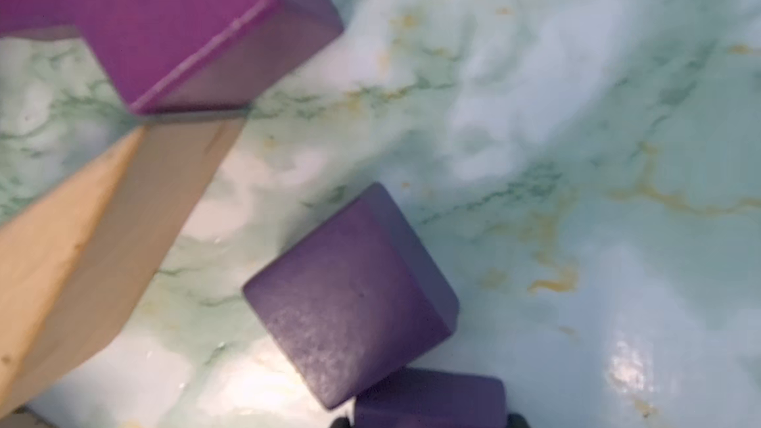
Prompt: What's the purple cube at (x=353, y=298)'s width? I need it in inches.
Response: I'd say 1.3 inches.

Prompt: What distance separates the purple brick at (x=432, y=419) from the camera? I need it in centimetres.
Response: 8.2 centimetres from the camera.

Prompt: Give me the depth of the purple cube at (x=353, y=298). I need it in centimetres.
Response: The camera is 8.0 centimetres from the purple cube at (x=353, y=298).

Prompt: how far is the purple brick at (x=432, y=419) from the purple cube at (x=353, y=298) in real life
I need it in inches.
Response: Just about 1.0 inches.

